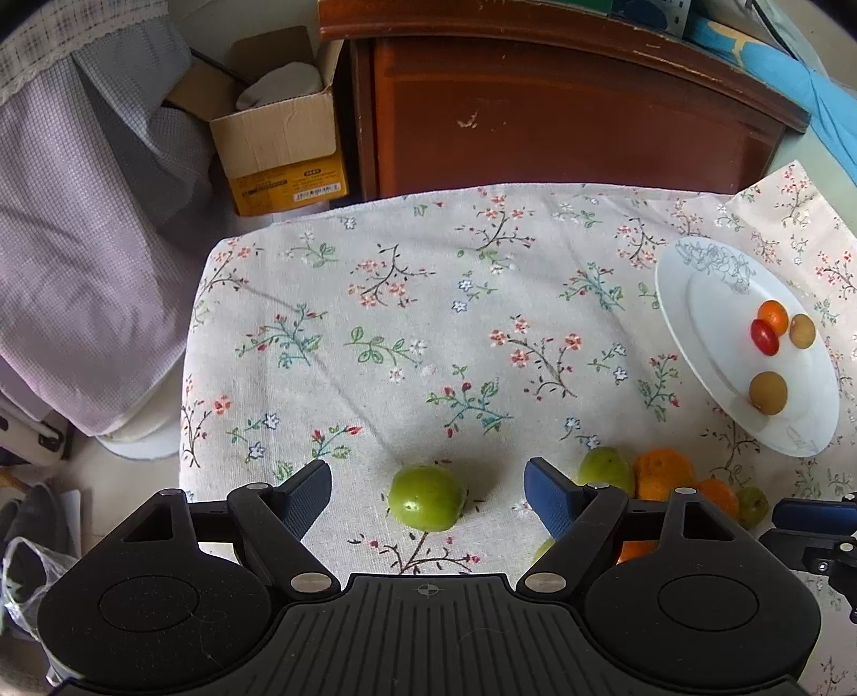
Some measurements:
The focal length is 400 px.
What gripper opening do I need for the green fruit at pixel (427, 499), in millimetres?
That'd be about 31 mm.
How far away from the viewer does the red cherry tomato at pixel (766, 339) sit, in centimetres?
The depth is 21.6 cm.
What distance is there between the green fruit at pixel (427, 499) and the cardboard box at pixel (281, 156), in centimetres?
Somewhere around 35.3 cm.
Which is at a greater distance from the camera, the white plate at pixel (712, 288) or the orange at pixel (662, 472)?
My answer is the white plate.
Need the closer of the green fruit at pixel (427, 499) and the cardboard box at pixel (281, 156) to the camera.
The green fruit is nearer the lens.
